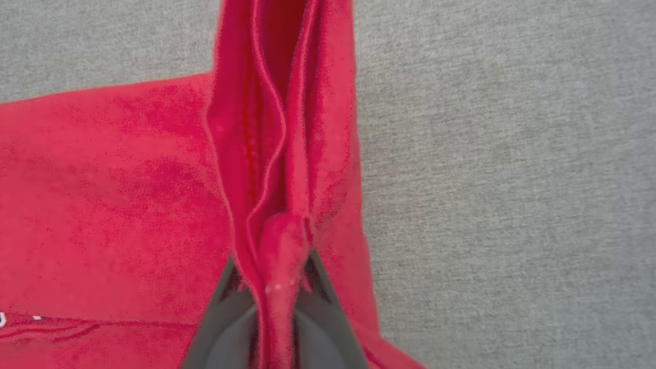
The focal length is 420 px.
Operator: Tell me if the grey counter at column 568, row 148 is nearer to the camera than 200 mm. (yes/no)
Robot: yes
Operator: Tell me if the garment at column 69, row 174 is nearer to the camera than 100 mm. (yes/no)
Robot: no
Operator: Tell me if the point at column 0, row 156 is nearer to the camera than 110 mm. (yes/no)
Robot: no
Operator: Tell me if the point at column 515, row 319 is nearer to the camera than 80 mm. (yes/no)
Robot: no
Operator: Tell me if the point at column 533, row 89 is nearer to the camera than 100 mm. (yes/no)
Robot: no
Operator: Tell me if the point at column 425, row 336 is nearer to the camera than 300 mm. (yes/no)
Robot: yes
